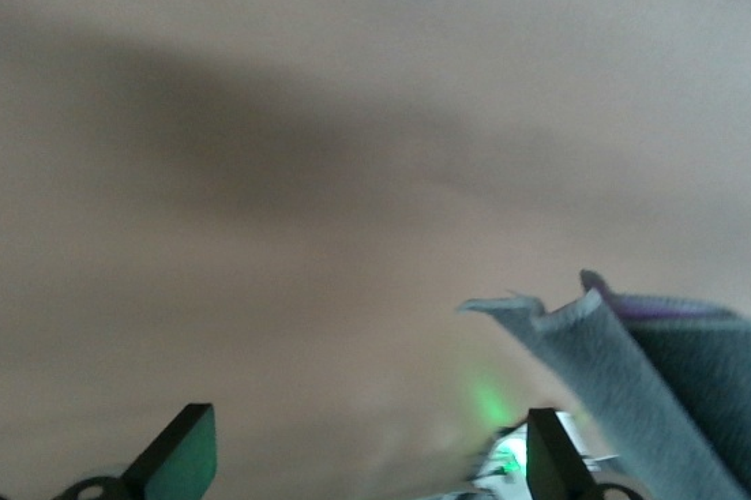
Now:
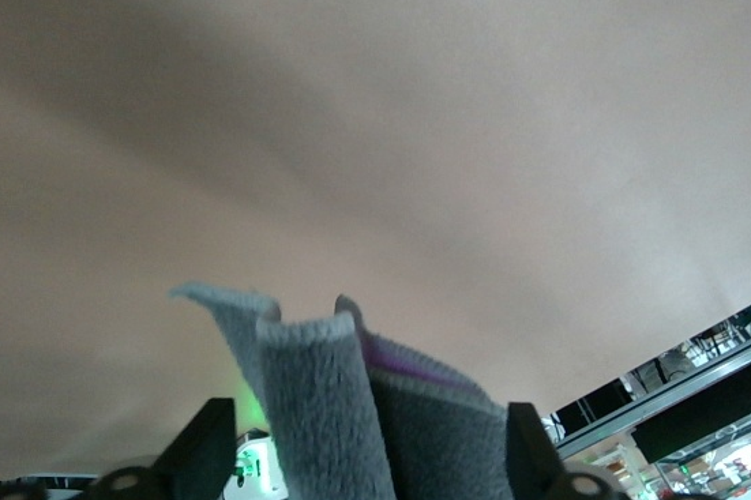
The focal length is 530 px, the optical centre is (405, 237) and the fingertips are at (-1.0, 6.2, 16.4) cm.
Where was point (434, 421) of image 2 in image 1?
[697, 348]
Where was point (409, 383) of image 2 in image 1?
[664, 324]
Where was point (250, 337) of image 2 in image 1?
[528, 327]
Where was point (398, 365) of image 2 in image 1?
[650, 313]
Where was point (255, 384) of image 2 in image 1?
[551, 359]
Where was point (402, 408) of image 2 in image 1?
[665, 345]
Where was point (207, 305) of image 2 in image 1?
[488, 313]
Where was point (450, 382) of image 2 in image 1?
[700, 313]
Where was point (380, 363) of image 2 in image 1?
[633, 316]
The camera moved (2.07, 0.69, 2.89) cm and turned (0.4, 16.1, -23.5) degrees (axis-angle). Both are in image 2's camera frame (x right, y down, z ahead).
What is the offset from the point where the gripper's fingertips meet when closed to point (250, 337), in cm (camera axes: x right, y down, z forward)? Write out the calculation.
Same point in image 1: (528, 327)
Lens distortion: small
Corrected for the turn = (528, 327) rotated by (-0.4, -16.1, 23.5) degrees = (335, 340)
Parallax in x = 335 - 250 = 85 px
Pixels from centre = 335 - 405 = -70 px
Depth = (focal length * move right - pixels from centre * move ahead) / parallax = (530 * 2.07 - (-70) * 2.89) / 85 = (1097.1 - (-202.3)) / 85 = 1299.4 / 85 = 15.3 cm
Right of the camera = (x - centre x) * depth / focal length = (250 - 405) * 15.3 / 530 = -4.5 cm
Down from the camera = (y - centre y) * depth / focal length = (337 - 237) * 15.3 / 530 = 2.9 cm
From the fingertips = (right, down, depth) - fingertips = (-4.5, 2.9, 15.3) - (-1.0, 6.2, 16.4) = (-3.5, -3.3, -1.1) cm
Is that point where the fingertips would close? no
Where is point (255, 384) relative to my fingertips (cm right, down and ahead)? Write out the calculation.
Same point in image 1: (551, 359)
Lens distortion: small
Corrected for the turn = (551, 359) rotated by (-0.4, -16.1, 23.5) degrees = (343, 377)
Parallax in x = 343 - 255 = 88 px
Pixels from centre = 343 - 405 = -62 px
Depth = (focal length * move right - pixels from centre * move ahead) / parallax = (530 * 2.07 - (-62) * 2.89) / 88 = (1097.1 - (-179.18)) / 88 = 1276.28 / 88 = 14.5 cm
Right of the camera = (x - centre x) * depth / focal length = (255 - 405) * 14.5 / 530 = -4.1 cm
Down from the camera = (y - centre y) * depth / focal length = (384 - 237) * 14.5 / 530 = 4.0 cm
From the fingertips = (right, down, depth) - fingertips = (-4.1, 4.0, 14.5) - (-1.0, 6.2, 16.4) = (-3.1, -2.2, -1.9) cm
Is that point where the fingertips would close? no
